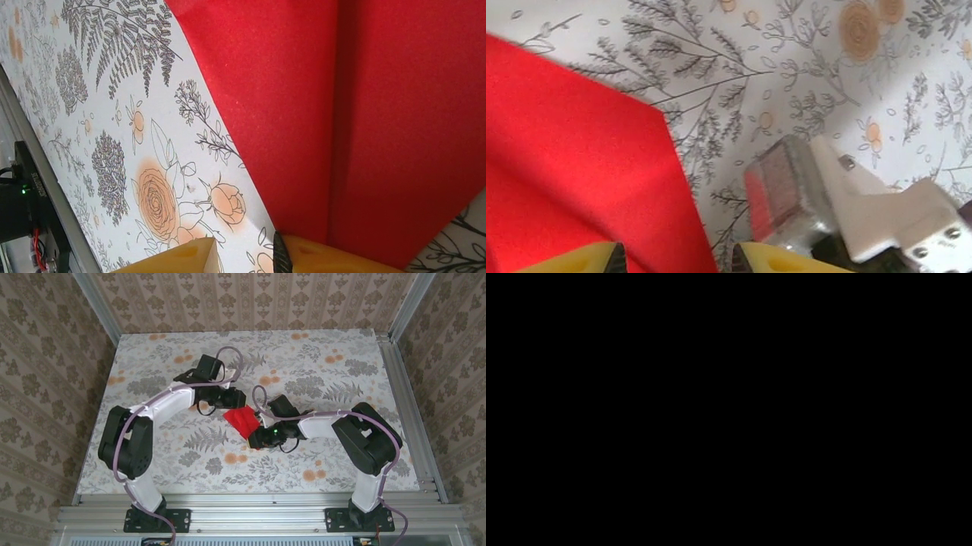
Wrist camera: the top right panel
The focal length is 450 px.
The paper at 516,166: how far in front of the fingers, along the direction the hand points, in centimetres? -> about 7.4 cm
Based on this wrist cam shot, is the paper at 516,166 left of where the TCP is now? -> yes
